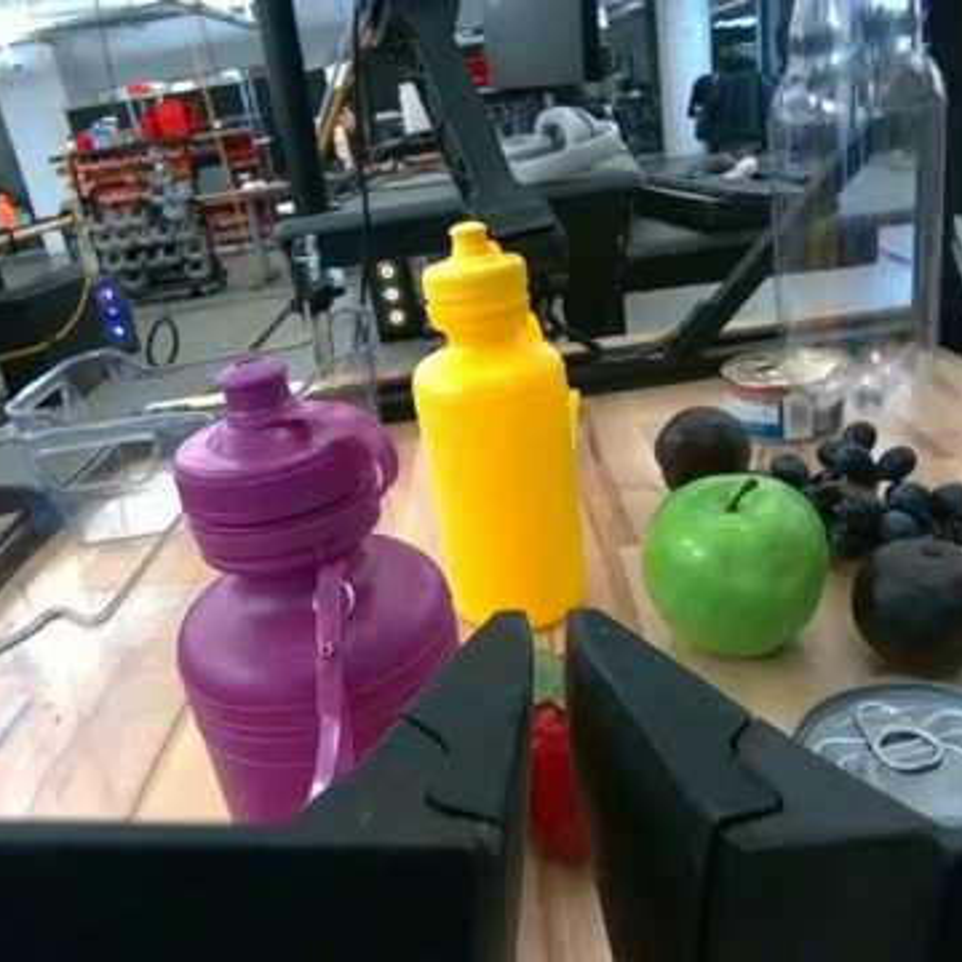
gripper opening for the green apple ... 8 centimetres
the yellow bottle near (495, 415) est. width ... 7 centimetres
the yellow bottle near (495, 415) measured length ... 19 centimetres
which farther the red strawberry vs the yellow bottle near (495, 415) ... the yellow bottle
